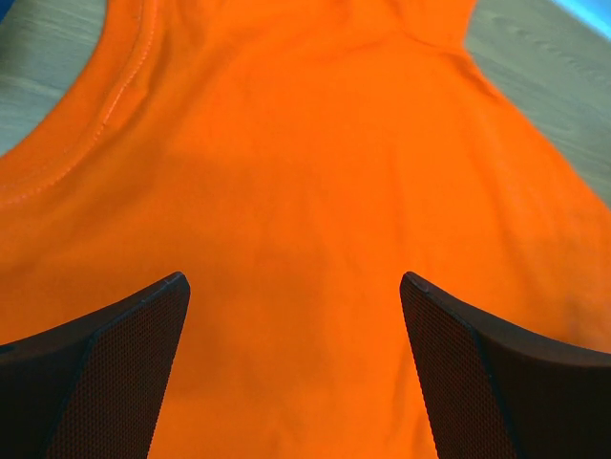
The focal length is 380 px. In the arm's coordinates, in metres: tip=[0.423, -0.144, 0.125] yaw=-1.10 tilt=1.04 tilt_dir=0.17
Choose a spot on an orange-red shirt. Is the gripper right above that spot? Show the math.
Orange-red shirt: at (296, 153)
Going straight down, the gripper lands at: (226, 275)
Offset right in the picture ~ 0.048 m
Offset up in the picture ~ 0.086 m
Picture right, in the arm's axes = (cos(yaw), sin(yaw)) = (cos(-1.10), sin(-1.10)) = (0.454, -0.891)
Picture up, in the arm's axes = (-sin(yaw), cos(yaw)) = (0.891, 0.454)
Move = offset right * picture right + offset up * picture up = 0.048 * (0.454, -0.891) + 0.086 * (0.891, 0.454) = (0.098, -0.004) m
New position = tip + move = (0.423, -0.144) + (0.098, -0.004) = (0.521, -0.148) m
Distance to move = sqrt(0.098**2 + (-0.004)**2) = 0.098 m
Lined up (within 0.02 m)? 0.098 >= 0.02, so no
